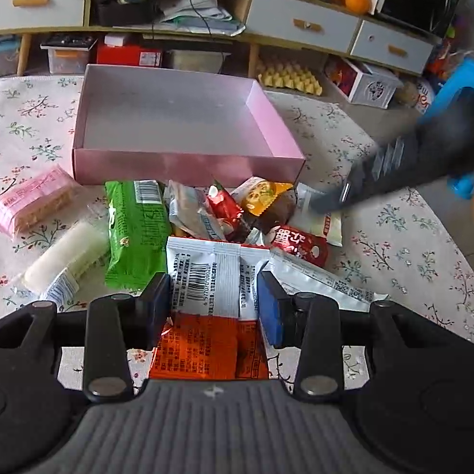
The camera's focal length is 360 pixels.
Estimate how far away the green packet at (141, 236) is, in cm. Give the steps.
True size ≈ 4.8 cm
Edges: (108, 236), (168, 236)
Size in pixels = 168 − 108 = 60 px
Depth = focal length × true size ÷ size in pixels = 360 × 4.8 ÷ 60 = 28.8 cm
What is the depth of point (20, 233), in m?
0.294
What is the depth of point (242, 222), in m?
0.316
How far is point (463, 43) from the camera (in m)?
1.379
